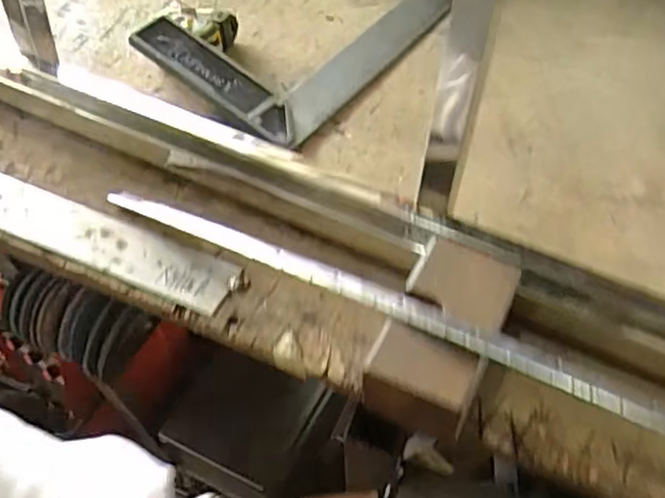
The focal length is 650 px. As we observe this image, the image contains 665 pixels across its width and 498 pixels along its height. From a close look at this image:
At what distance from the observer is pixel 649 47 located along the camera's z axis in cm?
65.8

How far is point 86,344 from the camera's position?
2.062 ft

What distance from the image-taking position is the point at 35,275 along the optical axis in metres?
0.633

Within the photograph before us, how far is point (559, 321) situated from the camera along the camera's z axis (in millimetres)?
438

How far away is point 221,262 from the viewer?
1.644 feet

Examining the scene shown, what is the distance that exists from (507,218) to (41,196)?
1.265 ft

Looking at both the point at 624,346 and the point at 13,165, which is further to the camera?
the point at 13,165

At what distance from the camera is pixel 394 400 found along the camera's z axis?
0.378m

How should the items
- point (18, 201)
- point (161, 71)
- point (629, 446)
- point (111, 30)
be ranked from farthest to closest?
point (111, 30), point (161, 71), point (18, 201), point (629, 446)

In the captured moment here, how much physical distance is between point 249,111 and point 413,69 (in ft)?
0.560

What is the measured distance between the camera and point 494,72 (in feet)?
2.013

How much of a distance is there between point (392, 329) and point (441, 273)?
53 mm

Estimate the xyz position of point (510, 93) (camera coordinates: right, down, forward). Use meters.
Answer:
(0.168, -0.146, 0.610)

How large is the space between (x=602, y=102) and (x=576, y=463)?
1.175 ft

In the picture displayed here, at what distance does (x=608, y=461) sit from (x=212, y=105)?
16.99 inches

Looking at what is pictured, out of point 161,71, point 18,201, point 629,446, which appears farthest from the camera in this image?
point 161,71

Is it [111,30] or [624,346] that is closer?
[624,346]

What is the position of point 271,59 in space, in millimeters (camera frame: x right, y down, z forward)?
(-63, -192, 666)

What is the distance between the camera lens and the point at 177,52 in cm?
60.6

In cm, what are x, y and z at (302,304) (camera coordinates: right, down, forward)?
(-2.3, 4.2, 48.2)

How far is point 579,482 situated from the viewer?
394 mm

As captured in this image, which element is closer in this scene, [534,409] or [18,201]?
[534,409]

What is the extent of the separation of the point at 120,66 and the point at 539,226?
1.404 feet
